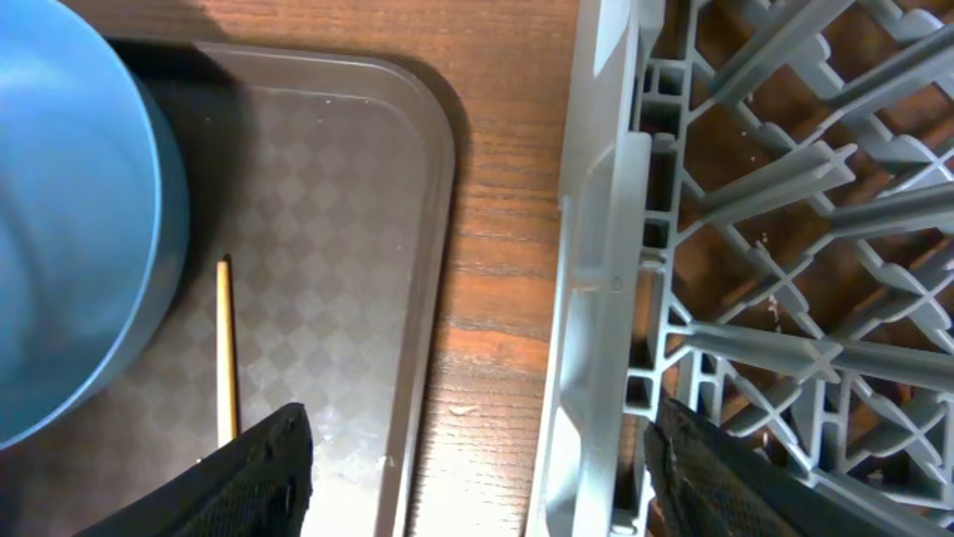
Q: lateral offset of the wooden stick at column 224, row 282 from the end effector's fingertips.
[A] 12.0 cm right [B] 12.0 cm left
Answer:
B
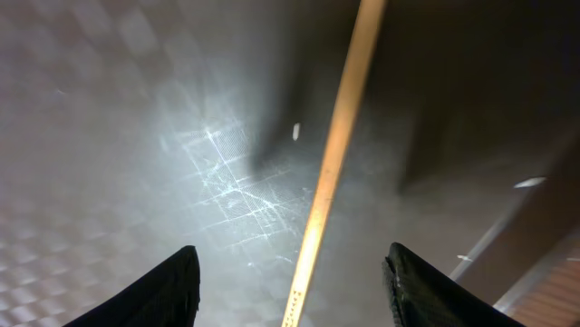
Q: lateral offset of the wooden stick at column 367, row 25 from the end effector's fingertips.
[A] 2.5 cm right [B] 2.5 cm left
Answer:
A
